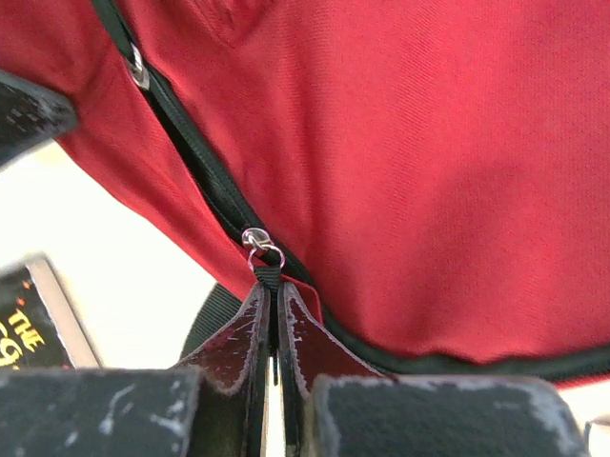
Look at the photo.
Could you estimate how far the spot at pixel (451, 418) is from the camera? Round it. Approximately 3 centimetres.
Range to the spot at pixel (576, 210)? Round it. It's about 18 centimetres away.
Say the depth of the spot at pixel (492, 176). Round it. It's roughly 17 centimetres from the lens.
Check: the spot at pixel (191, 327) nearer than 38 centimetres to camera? yep
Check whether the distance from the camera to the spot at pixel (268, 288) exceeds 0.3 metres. nope
